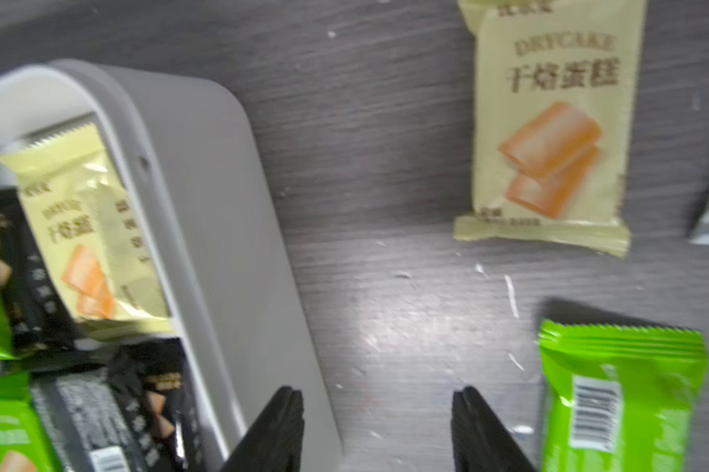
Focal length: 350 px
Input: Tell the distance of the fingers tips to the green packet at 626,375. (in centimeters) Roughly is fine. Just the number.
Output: 9
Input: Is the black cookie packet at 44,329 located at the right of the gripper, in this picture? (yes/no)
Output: No.
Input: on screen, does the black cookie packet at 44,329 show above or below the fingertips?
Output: Above.
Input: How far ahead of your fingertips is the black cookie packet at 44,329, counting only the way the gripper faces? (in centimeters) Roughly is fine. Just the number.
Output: 6
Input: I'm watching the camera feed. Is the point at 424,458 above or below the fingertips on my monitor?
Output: Below.
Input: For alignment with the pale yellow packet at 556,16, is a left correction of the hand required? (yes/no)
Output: No.
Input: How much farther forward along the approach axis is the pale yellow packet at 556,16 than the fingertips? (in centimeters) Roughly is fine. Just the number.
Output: 5
